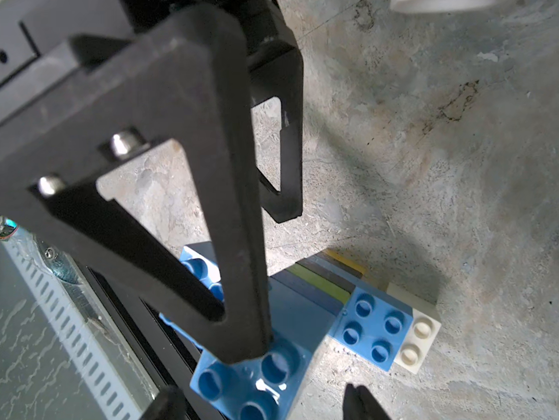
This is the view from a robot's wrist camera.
1. If you measured straight from the spot at pixel column 29, row 133 to the spot at pixel column 144, row 389 with a ruler, what would you get?
~295 millimeters
2. Who's farther from the camera here, the spot at pixel column 509, row 233 or the spot at pixel column 264, row 286?
The spot at pixel column 509, row 233
3. Would you say the spot at pixel column 152, row 57 or the spot at pixel column 499, row 389 is farther from the camera?
The spot at pixel column 499, row 389
4. How far is the spot at pixel column 264, row 286 away from the spot at pixel column 360, row 348?
~117 millimeters
5. Need depth of the spot at pixel column 144, row 389 from the camera.
~296 millimeters
